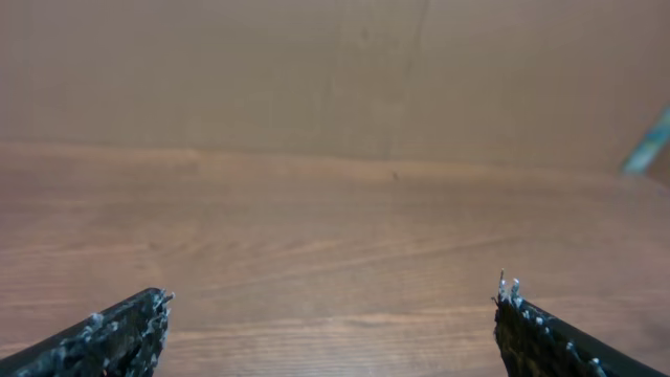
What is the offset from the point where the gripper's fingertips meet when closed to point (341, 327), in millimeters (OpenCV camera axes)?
(7, 111, 261)

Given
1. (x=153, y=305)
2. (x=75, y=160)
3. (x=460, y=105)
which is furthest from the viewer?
(x=460, y=105)

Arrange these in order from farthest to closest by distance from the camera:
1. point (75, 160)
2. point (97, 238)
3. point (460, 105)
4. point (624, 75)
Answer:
point (624, 75) → point (460, 105) → point (75, 160) → point (97, 238)

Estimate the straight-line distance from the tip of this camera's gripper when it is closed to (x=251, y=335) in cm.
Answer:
27.2

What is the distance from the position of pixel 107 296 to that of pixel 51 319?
45 millimetres

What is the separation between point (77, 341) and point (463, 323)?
398mm

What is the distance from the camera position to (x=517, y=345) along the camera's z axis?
0.085 metres

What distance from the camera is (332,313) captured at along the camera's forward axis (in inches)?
14.52

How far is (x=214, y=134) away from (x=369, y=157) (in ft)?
1.000

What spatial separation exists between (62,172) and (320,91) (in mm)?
422

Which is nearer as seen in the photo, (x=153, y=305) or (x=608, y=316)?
(x=153, y=305)

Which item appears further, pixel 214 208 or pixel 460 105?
pixel 460 105

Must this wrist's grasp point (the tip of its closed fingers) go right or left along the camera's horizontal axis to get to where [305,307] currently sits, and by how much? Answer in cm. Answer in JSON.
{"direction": "left", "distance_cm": 3.2}

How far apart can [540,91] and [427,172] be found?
0.304m

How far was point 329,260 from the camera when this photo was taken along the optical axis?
0.436m

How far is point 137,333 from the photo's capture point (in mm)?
82

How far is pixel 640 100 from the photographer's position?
78.6 cm

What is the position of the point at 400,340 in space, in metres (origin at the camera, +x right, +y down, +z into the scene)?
(0.068, 0.158, 0.354)

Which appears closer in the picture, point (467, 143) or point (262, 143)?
point (262, 143)

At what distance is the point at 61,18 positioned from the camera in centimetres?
47.6

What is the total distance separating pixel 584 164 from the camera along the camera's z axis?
863 mm

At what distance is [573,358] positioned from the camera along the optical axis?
66 mm

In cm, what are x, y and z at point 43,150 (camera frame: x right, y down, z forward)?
(-46.3, -6.2, 53.3)

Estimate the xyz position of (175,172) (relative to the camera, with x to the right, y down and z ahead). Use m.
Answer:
(-0.257, -0.027, 0.544)

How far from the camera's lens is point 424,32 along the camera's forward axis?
0.600 meters

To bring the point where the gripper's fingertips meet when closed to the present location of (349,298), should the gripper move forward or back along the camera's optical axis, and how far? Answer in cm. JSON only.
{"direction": "forward", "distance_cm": 29.4}

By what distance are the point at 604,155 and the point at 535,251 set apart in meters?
0.535
